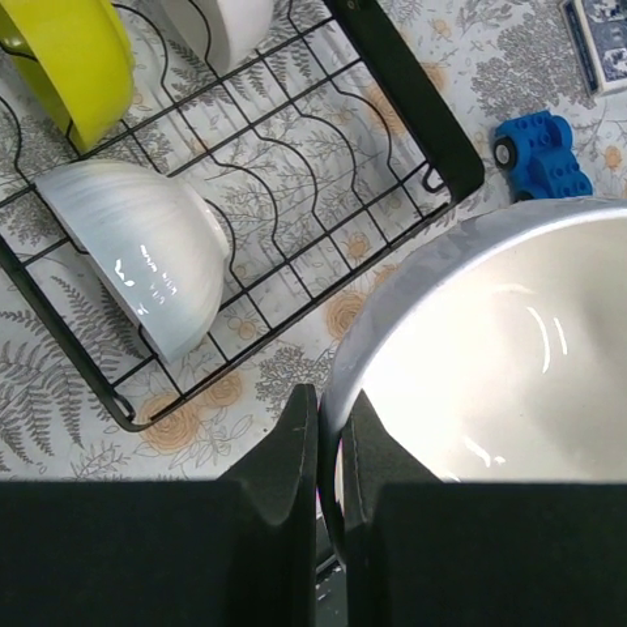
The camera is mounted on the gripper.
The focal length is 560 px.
Quick check: width of the white bowl seen at 136,216?
100 mm

Camera distance of the white bowl seen at 136,216?
262 mm

What distance is there between the yellow-green bowl seen at 67,33 and the white bowl seen at 136,216?
100 mm

